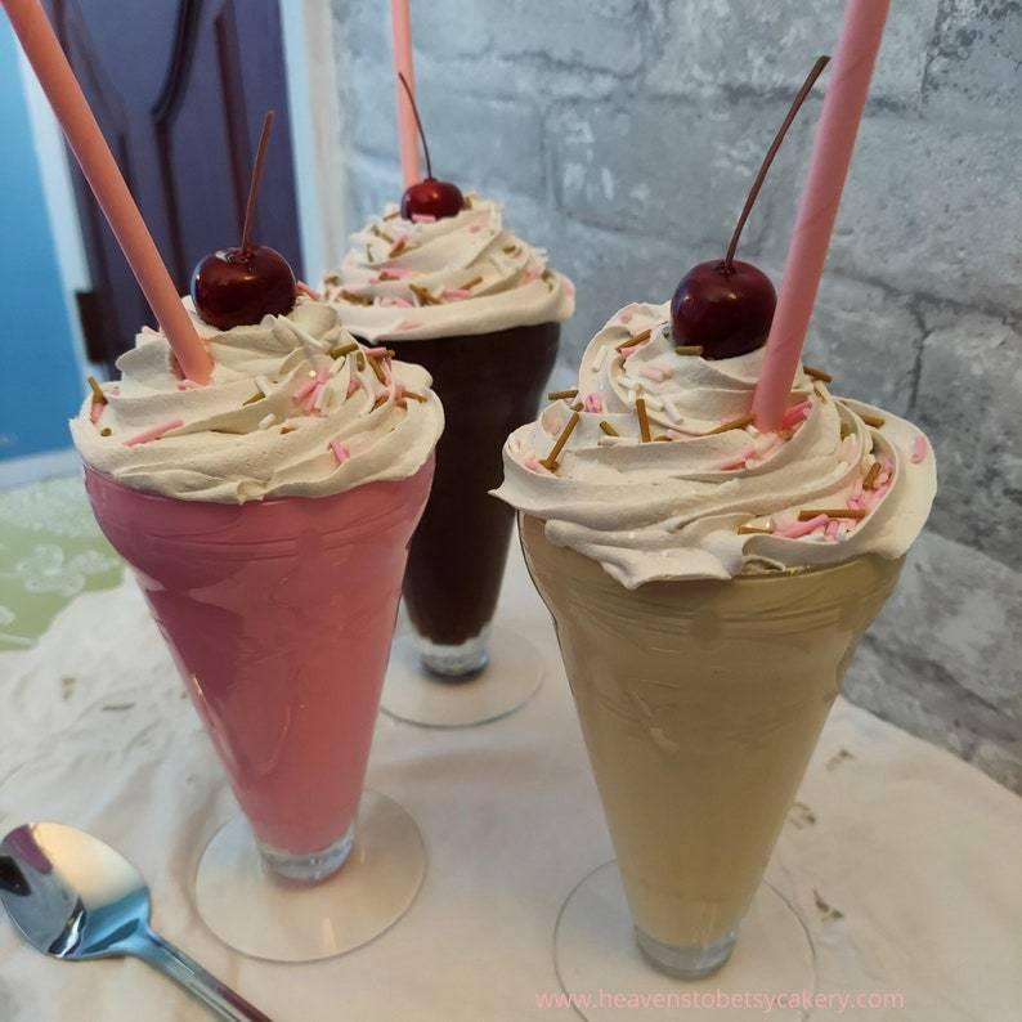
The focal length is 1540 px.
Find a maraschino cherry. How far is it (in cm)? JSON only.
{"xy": [730, 281], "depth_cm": 34.4}
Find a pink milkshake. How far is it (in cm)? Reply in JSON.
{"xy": [279, 637], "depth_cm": 38.0}
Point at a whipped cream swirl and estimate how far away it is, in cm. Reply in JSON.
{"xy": [712, 467], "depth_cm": 33.7}
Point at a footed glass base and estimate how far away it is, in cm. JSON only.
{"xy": [305, 899], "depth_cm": 43.1}
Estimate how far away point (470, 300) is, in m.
0.452
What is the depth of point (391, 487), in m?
0.373
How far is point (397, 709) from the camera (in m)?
0.510
